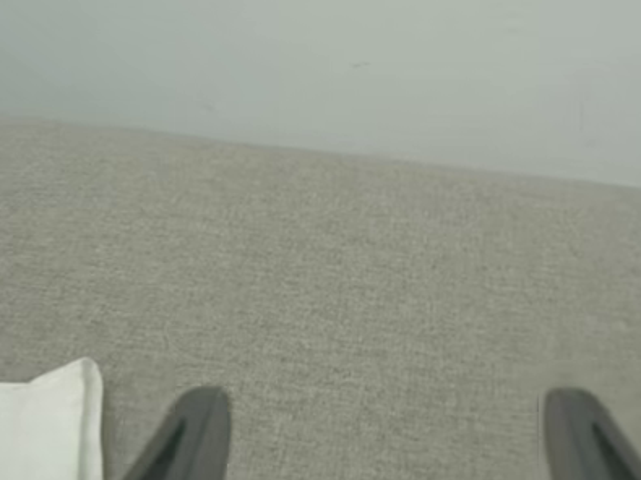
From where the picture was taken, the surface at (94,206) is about 34 centimetres away.
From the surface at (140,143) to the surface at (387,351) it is 21 centimetres.
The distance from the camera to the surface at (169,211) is 34 centimetres.
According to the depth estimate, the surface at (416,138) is 61 centimetres from the camera.
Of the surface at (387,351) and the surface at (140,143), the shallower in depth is the surface at (387,351).
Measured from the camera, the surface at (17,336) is 26 centimetres away.
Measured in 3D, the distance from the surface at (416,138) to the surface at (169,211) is 31 centimetres.
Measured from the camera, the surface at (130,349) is 26 centimetres away.
